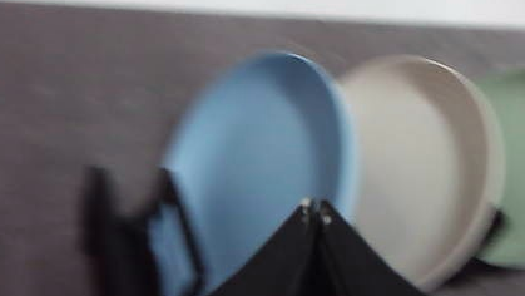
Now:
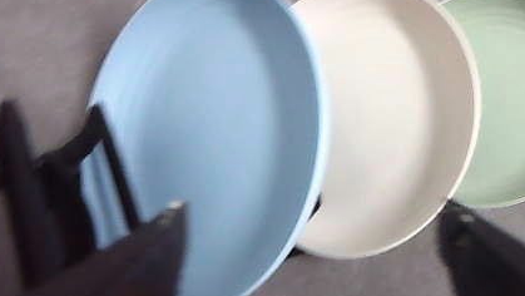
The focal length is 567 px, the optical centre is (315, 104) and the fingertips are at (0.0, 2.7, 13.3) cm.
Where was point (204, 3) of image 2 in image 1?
[254, 82]
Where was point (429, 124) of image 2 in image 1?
[458, 174]
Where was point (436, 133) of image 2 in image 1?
[465, 180]
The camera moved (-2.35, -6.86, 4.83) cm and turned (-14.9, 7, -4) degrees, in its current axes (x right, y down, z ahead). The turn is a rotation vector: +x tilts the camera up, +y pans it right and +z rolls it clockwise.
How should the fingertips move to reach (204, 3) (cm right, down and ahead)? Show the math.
In image 1: (254, 82)
Lens distortion: small
With the camera's turn undone = (254, 82) rotated by (14.9, -7, 4) degrees = (185, -80)
Parallax in y = -80 - 3 = -83 px
Pixels from centre = -80 - 104 = -184 px
Depth = (focal length * move down - pixels from centre * move ahead) / parallax = (567 * (-6.86) - (-184) * 4.83) / (-83) = (-3889.62 - (-888.72)) / (-83) = -3000.9 / (-83) = 36.2 cm
Right of the camera = (x - centre x) * depth / focal length = (204 - 315) * 36.2 / 567 = -7.1 cm
Down from the camera = (y - centre y) * depth / focal length = (3 - 104) * 36.2 / 567 = -6.4 cm
Offset = (right, down, depth) - fingertips = (-7.1, -6.4, 36.2) - (0.0, 2.7, 13.3) = (-7.1, -9.1, 22.9) cm
Would closing now pinch that exact spot? no
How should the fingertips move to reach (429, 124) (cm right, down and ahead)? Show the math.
In image 1: (458, 174)
Lens distortion: small
With the camera's turn undone = (458, 174) rotated by (14.9, -7, 4) degrees = (386, 33)
Parallax in y = 33 - 124 = -91 px
Pixels from centre = 33 - 104 = -71 px
Depth = (focal length * move down - pixels from centre * move ahead) / parallax = (567 * (-6.86) - (-71) * 4.83) / (-91) = (-3889.62 - (-342.93)) / (-91) = -3546.69 / (-91) = 39.0 cm
Right of the camera = (x - centre x) * depth / focal length = (429 - 315) * 39.0 / 567 = 7.8 cm
Down from the camera = (y - centre y) * depth / focal length = (124 - 104) * 39.0 / 567 = 1.4 cm
Offset = (right, down, depth) - fingertips = (7.8, 1.4, 39.0) - (0.0, 2.7, 13.3) = (7.8, -1.3, 25.7) cm
Would closing now pinch that exact spot? no
